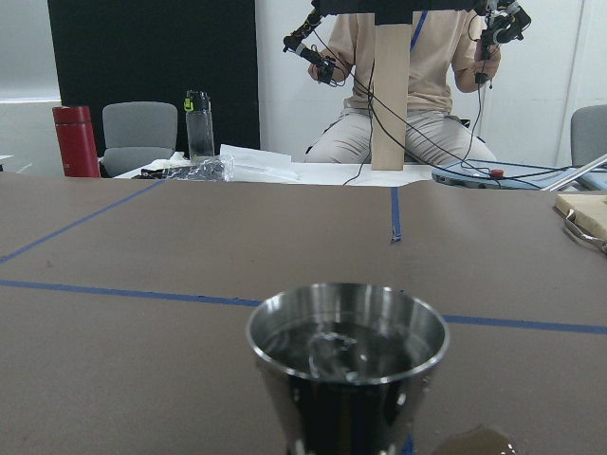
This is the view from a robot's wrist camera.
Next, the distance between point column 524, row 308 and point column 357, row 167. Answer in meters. 1.04
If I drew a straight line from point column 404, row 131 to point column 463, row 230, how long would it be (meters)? 0.79
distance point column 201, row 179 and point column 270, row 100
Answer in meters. 1.65
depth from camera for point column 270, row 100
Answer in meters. 2.56
